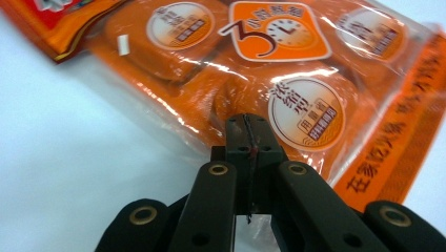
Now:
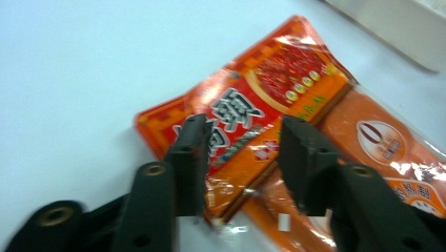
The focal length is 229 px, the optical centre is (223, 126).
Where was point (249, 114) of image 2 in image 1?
out of view
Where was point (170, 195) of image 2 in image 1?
on the gripper
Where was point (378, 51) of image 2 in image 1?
out of view
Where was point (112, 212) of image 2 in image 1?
on the gripper
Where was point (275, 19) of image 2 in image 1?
out of view
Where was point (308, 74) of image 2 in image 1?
out of view
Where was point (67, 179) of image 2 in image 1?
out of view
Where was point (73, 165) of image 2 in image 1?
out of view
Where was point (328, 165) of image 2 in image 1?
on the gripper
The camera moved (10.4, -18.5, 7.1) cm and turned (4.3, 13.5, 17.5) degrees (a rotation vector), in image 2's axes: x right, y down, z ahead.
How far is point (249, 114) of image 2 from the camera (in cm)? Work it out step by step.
Match in image 1: out of view, so can't triangulate
Estimated depth ≈ 17.0 cm
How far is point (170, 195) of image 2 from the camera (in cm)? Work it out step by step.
Match in image 1: it moves with the camera, so can't triangulate
Estimated depth ≈ 6.0 cm
